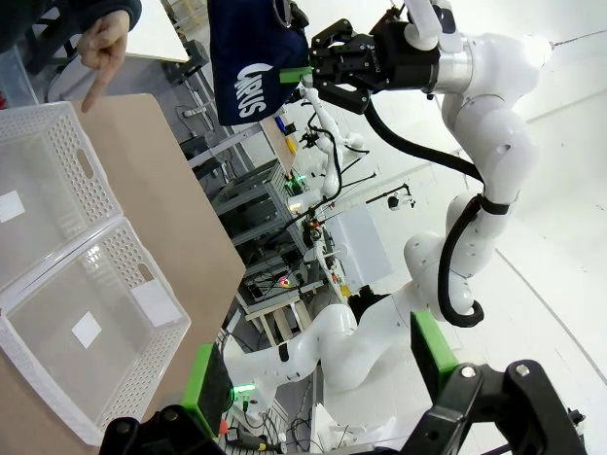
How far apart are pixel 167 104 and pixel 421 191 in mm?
2680

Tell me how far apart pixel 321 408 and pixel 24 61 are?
2.200 m

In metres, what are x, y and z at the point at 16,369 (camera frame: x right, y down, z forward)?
(-0.336, 0.164, 0.286)

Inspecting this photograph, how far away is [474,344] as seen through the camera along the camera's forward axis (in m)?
2.132

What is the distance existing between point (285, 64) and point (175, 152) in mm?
648

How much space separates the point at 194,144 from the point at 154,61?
4.069ft

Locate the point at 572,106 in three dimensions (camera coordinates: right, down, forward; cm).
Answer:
(296.8, -135.5, 292.3)

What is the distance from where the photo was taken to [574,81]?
110.98 inches

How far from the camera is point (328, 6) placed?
2.966 m

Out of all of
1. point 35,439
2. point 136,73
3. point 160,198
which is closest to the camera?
point 35,439

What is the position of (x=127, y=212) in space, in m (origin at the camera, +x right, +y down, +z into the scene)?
(-0.340, -0.030, 0.627)

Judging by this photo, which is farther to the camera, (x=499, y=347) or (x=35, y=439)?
(x=499, y=347)

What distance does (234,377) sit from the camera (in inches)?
35.65

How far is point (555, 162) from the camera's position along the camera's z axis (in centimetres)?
317.5

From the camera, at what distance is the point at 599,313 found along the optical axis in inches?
64.76

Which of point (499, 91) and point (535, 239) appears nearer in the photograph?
point (499, 91)

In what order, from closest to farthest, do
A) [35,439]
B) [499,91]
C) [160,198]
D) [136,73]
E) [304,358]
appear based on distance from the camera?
[35,439] → [499,91] → [160,198] → [304,358] → [136,73]

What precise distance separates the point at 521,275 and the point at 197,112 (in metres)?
3.424

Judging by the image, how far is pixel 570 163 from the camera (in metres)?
3.141

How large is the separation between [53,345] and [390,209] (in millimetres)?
3602

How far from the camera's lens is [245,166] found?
3.686 metres

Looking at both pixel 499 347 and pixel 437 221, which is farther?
pixel 437 221

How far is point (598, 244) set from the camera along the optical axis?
7.216 feet
